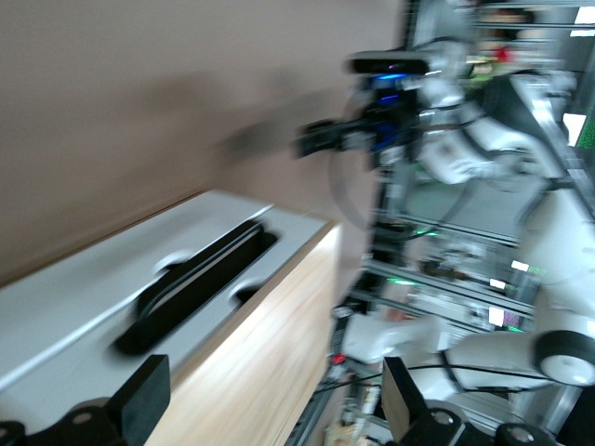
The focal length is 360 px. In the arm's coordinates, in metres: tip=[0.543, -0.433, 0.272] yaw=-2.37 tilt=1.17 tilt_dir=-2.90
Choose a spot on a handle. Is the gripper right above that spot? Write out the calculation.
Handle: pixel (195, 289)
Going straight down, the gripper lands: left of the picture
Gap right in the picture: about 0.077 m
Gap up in the picture: about -0.068 m
Picture right, in the arm's axes = (cos(yaw), sin(yaw)) = (cos(-2.37), sin(-2.37)) = (-0.717, -0.697)
Picture up, in the arm's axes = (-sin(yaw), cos(yaw)) = (0.697, -0.717)
Move = gap right * picture right + gap up * picture up = 0.077 * (-0.717, -0.697) + (-0.068) * (0.697, -0.717) = (-0.103, -0.005) m
Goal = tip + move = (0.543, -0.433) + (-0.103, -0.005) = (0.440, -0.438) m
Distance to move = sqrt((-0.103)^2 + (-0.005)^2) = 0.103 m
Lined up (within 0.02 m)? 0.103 >= 0.02, so no
